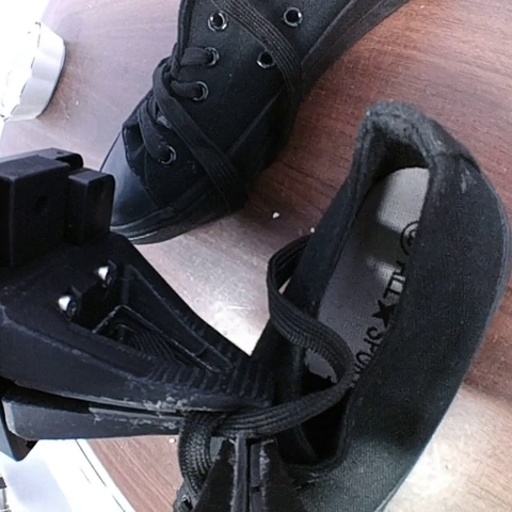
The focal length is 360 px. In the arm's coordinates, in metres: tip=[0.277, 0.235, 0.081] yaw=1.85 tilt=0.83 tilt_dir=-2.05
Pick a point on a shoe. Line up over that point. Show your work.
Shoe: at (212, 123)
Where the gripper would land: (347, 391)
Gap right in the image ~ -0.037 m
Gap up in the image ~ 0.117 m
Image right, in the arm's axes = (cos(yaw), sin(yaw)) = (cos(1.85), sin(1.85)) = (-0.276, 0.961)
Image up, in the arm's axes = (-sin(yaw), cos(yaw)) = (-0.961, -0.276)
Move = gap right * image right + gap up * image up = -0.037 * (-0.276, 0.961) + 0.117 * (-0.961, -0.276) = (-0.102, -0.068) m
Target = tip + move = (0.277, 0.235) + (-0.102, -0.068) = (0.175, 0.167) m
Length of the move = sqrt((-0.102)**2 + (-0.068)**2) = 0.123 m
Lined up to begin with (within 0.02 m)? 0.123 >= 0.02, so no
